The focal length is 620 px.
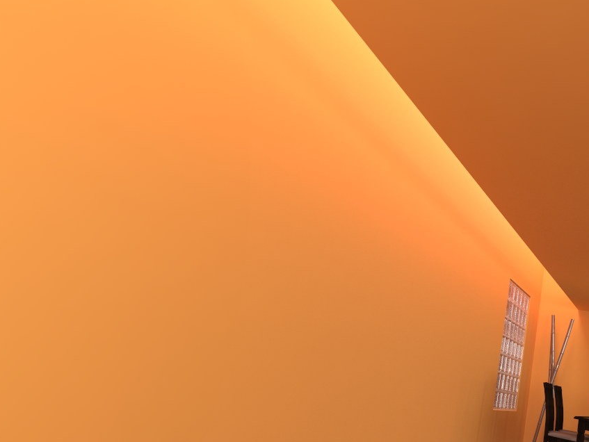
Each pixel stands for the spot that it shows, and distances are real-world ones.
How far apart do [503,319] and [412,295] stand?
2.44 meters

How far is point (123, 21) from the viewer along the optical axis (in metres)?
1.74

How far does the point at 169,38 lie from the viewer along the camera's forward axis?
6.19ft

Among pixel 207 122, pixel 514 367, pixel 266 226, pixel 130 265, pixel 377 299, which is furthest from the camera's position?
pixel 514 367

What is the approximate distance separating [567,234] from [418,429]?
5.20 ft

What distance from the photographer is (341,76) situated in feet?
9.20

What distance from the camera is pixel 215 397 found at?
2.17 meters

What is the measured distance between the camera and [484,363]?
525 cm

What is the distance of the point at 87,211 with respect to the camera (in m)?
1.67

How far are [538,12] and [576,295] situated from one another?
197 inches

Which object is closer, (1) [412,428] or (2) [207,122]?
(2) [207,122]

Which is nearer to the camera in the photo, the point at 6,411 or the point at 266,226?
the point at 6,411

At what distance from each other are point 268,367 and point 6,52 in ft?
4.92

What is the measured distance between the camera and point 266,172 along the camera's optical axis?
2.36 meters

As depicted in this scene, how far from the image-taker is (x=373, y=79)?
3091 mm

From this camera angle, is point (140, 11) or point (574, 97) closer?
point (140, 11)

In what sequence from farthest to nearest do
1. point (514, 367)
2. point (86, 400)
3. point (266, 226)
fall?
point (514, 367), point (266, 226), point (86, 400)

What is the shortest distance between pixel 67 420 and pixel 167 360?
0.38 m

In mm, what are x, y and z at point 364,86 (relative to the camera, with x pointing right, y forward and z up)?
(342, 3013, 654)

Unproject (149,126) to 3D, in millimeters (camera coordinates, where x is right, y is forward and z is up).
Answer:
(-427, 1839, 278)

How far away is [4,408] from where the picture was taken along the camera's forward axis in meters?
1.49

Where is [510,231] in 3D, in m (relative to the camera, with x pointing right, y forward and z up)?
(2.03, 5.76, -0.09)

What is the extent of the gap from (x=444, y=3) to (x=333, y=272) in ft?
4.62
